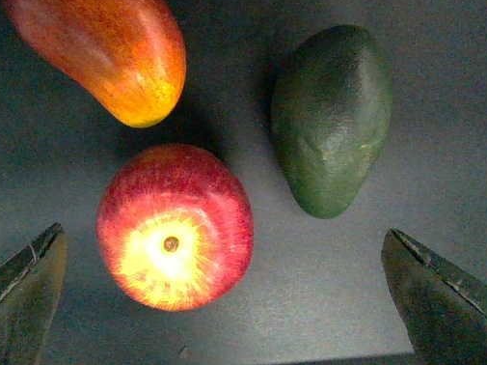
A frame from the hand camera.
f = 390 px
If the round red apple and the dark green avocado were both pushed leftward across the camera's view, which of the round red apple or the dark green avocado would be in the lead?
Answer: The round red apple
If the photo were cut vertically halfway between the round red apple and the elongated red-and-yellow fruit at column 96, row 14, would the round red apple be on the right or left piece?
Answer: Right
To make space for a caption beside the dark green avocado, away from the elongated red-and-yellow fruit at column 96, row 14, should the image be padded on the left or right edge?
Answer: Right
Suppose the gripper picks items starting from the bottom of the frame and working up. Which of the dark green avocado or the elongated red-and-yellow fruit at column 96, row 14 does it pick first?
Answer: The dark green avocado
